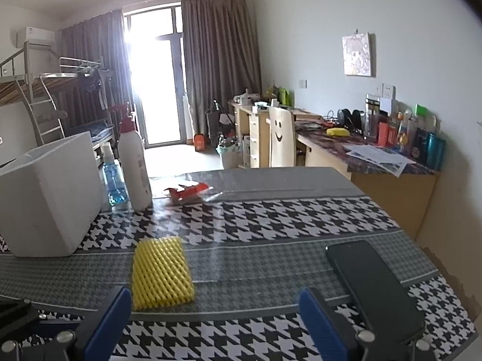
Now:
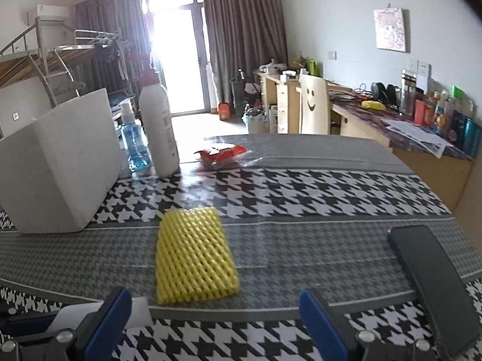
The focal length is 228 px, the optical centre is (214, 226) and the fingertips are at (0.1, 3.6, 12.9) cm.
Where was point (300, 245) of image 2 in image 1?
[246, 264]
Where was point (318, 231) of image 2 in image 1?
[263, 252]
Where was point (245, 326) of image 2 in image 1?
[199, 324]
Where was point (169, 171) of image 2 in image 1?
[143, 206]
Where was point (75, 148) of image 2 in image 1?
[66, 186]
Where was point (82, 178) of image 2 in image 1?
[72, 211]
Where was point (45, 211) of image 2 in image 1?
[42, 238]
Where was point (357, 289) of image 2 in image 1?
[293, 296]
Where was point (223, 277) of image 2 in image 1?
[182, 288]
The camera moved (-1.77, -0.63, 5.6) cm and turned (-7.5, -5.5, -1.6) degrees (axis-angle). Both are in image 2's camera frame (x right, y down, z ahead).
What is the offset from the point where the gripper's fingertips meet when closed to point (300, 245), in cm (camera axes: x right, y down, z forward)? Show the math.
In image 1: (246, 264)
Lens distortion: too large to triangulate
Depth by eye ≈ 19.1 cm
Right of the camera ≈ 7.6 cm
Down from the camera ≈ 1.7 cm
From the fingertips = (right, down, depth) − fingertips = (7.6, 1.7, 19.1) − (0.1, 3.6, 12.9) = (7.5, -1.9, 6.2) cm
Between the fingers? no
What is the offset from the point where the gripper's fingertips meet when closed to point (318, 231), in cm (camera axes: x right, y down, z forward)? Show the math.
In image 1: (263, 252)
Lens distortion: too large to triangulate
Depth by eye ≈ 20.1 cm
Right of the camera ≈ 9.9 cm
Down from the camera ≈ 0.5 cm
From the fingertips = (right, down, depth) − fingertips = (9.9, 0.5, 20.1) − (0.1, 3.6, 12.9) = (9.8, -3.1, 7.2) cm
Between the fingers? no
